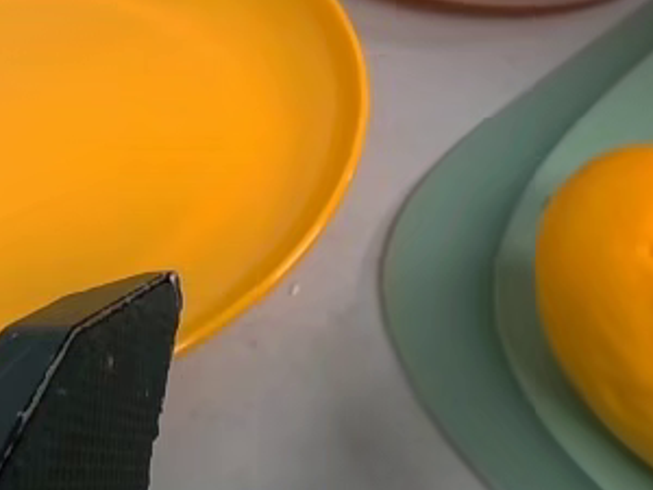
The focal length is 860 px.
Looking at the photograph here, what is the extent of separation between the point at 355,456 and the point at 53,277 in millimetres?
83

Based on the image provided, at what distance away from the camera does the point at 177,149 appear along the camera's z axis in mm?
233

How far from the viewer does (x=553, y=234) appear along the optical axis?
0.174 m

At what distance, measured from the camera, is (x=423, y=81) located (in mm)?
251

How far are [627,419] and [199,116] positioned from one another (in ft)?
0.457

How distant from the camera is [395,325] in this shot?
19.7 centimetres

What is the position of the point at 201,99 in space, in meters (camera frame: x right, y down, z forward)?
(-0.035, -0.041, 0.244)

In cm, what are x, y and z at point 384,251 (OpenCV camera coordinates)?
(1.5, 0.2, 21.2)

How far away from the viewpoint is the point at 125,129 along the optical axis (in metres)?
0.238

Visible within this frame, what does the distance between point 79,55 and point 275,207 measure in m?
0.087

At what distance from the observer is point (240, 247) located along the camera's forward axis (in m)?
0.206

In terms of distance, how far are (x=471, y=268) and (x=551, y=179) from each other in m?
0.037

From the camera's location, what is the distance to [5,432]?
6.6 centimetres

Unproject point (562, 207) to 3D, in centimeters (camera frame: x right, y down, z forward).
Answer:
(4.9, -0.8, 17.4)

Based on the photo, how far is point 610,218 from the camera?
0.533ft

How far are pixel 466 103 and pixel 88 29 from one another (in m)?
0.116

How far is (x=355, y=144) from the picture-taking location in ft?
0.695

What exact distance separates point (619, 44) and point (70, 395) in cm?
23.3
